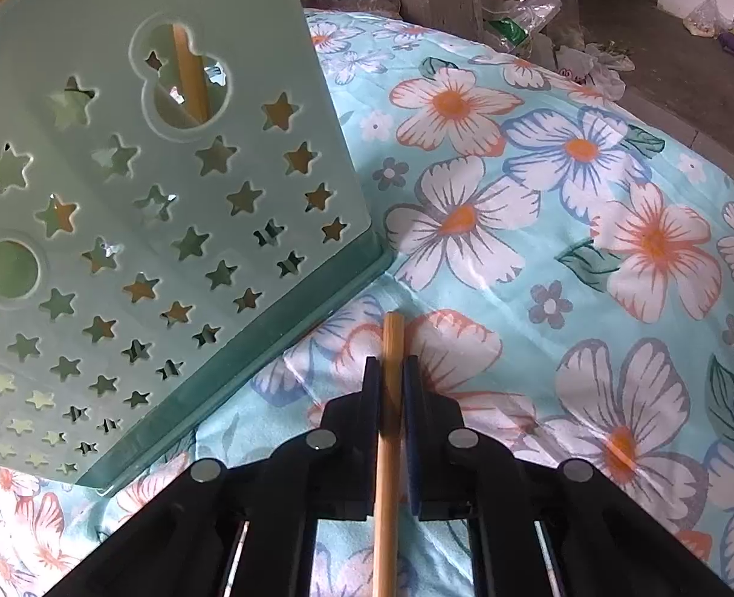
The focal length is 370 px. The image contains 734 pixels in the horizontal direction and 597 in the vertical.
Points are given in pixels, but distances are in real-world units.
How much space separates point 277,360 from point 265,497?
7.2cm

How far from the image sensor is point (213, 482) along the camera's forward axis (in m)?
0.07

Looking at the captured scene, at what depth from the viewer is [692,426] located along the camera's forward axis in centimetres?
8.4

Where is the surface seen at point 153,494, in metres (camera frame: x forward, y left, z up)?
(0.111, 0.083, -0.076)

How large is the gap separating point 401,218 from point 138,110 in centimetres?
11.4

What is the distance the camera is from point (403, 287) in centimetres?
13.5

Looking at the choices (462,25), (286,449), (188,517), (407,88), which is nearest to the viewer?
(188,517)

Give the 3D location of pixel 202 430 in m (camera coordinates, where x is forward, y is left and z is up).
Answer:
(0.123, 0.062, -0.049)

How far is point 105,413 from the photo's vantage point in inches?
4.02

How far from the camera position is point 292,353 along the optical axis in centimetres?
13.2

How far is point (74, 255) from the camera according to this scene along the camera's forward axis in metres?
0.07

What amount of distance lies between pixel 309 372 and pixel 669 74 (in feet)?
5.38

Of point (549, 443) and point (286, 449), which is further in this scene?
point (549, 443)

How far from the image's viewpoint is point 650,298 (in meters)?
0.11

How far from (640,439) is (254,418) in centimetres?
13.1

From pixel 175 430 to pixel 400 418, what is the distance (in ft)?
0.28

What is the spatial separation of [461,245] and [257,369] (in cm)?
8.9

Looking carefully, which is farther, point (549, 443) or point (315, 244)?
point (315, 244)

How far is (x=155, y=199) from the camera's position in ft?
0.24

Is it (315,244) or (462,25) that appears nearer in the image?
(315,244)

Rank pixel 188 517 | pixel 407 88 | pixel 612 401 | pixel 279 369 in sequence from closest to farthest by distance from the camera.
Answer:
pixel 188 517 < pixel 612 401 < pixel 279 369 < pixel 407 88

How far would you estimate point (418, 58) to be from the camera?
195 millimetres

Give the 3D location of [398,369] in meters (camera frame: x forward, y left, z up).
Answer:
(0.119, -0.010, -0.023)
